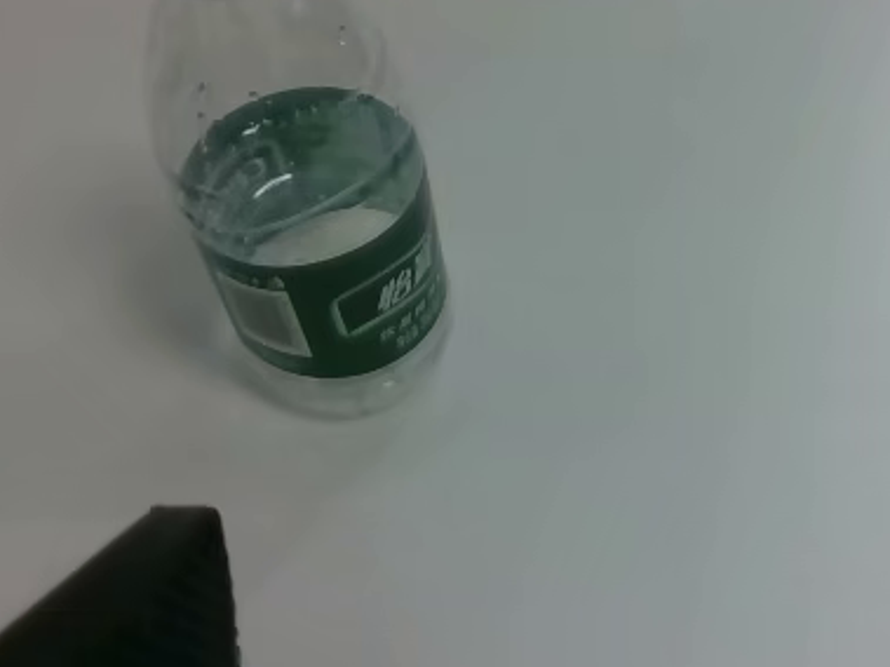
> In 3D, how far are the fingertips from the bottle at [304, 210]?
8.9 in
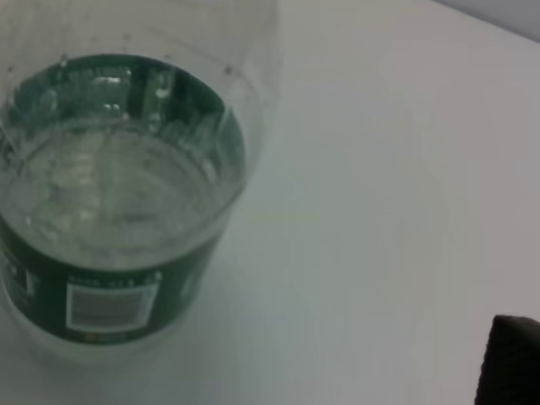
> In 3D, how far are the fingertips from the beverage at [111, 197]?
3.8 in
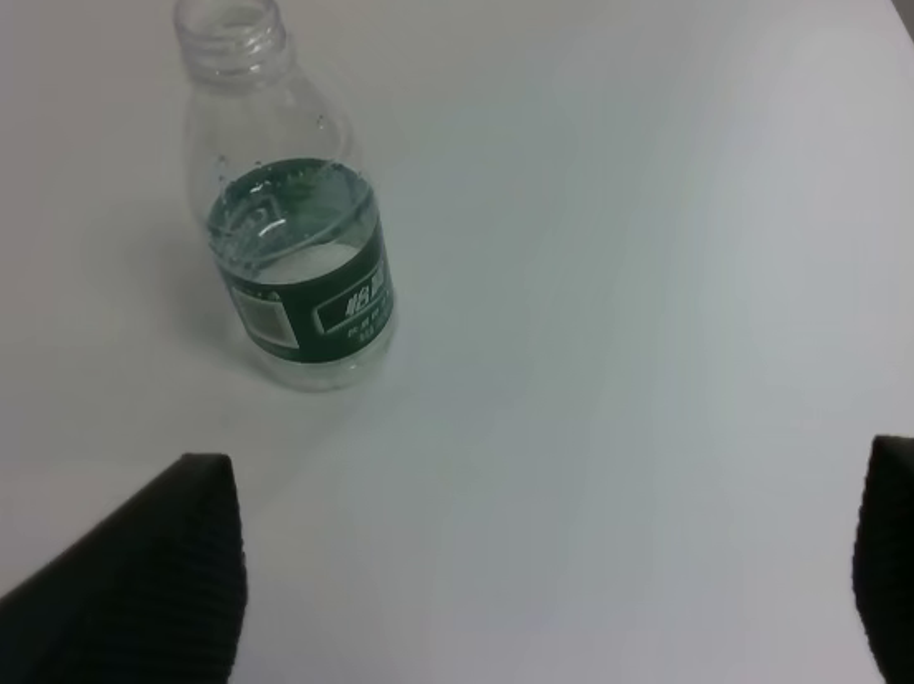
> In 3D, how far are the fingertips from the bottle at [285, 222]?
8.8 in
